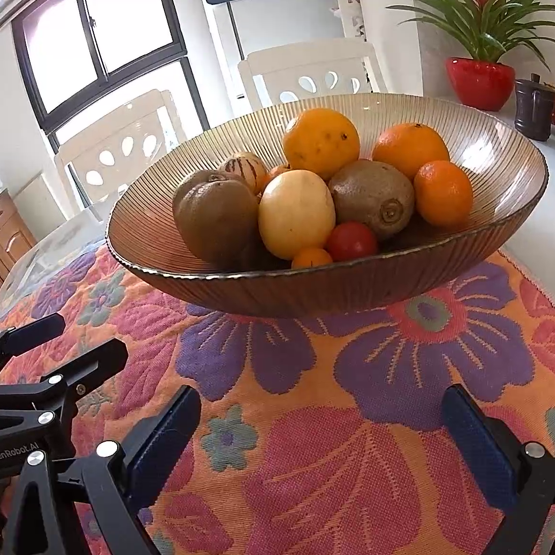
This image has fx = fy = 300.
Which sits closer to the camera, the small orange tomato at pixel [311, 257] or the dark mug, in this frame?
Looking at the small orange tomato at pixel [311, 257] and the dark mug, the camera sits closer to the small orange tomato.
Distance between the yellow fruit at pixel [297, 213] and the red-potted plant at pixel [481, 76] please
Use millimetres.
From the yellow fruit to the red-potted plant it is 570 mm.
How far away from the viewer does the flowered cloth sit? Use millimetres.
The depth of the flowered cloth is 108 mm.
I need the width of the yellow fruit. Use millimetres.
The width across the yellow fruit works out to 44 mm.
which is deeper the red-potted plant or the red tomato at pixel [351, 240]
Depth comparison of the red-potted plant and the red tomato at pixel [351, 240]: the farther is the red-potted plant.
